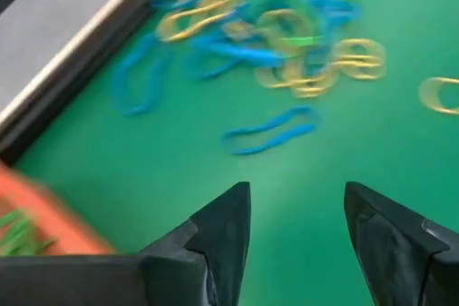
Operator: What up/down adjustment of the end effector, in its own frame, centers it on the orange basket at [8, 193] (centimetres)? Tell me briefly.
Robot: Shift 3.8 centimeters down.
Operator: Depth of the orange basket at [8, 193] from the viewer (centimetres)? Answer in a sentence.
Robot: The picture puts the orange basket at a depth of 18.7 centimeters.
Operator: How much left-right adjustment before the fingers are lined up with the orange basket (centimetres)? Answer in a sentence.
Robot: The off-center distance of the orange basket from the gripper centerline is 17.9 centimeters left.
